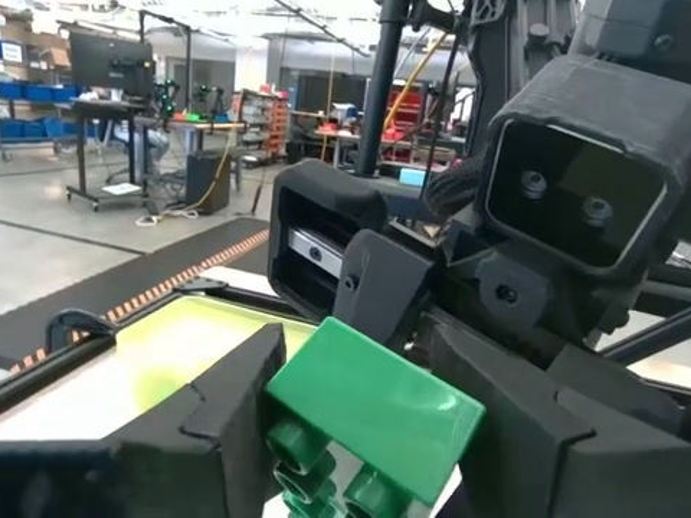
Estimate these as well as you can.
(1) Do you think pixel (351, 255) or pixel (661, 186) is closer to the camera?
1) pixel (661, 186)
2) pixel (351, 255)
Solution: 1) pixel (661, 186)
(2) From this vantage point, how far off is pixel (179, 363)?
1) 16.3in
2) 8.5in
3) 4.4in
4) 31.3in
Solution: 1) 16.3in
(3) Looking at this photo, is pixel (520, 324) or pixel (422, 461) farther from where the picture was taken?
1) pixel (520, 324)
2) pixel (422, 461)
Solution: 1) pixel (520, 324)
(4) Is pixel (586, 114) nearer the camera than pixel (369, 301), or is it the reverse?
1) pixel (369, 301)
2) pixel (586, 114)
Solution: 2) pixel (586, 114)
